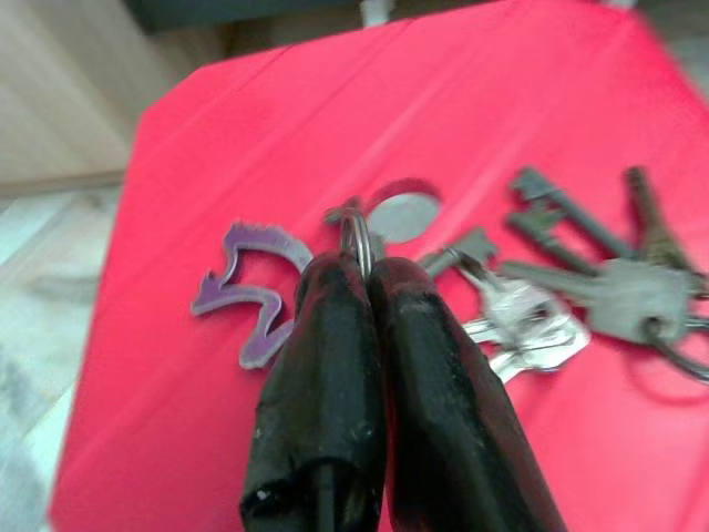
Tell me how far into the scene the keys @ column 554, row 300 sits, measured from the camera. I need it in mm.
It's about 139 mm away.
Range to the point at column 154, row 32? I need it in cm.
Looks like 73.6 cm.
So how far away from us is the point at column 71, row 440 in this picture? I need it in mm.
Somewhere near 159 mm.
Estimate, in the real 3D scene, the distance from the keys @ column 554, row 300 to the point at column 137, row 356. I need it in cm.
I get 15.0 cm.
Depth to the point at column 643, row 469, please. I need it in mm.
The camera is 108 mm from the point at column 643, row 469.
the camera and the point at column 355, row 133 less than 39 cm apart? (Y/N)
Y
